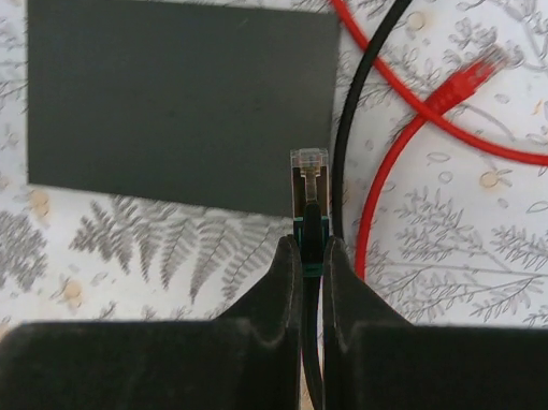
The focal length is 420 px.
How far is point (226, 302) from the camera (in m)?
0.248
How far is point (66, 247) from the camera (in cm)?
25.5
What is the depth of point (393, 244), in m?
0.231
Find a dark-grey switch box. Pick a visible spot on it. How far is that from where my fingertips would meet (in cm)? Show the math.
Where the fingertips would meet: at (315, 249), depth: about 14.9 cm
Dark-grey switch box: at (182, 103), depth: about 20.8 cm
Forward = object depth - fingertip depth = 20.8 - 14.9 = 5.9 cm
Right of the fingertips: about -6.6 cm
Down from the fingertips: about -6.4 cm
Total distance = sqrt(forward^2 + right^2 + down^2) = sqrt(5.9^2 + (-6.6)^2 + (-6.4)^2) = 10.9 cm
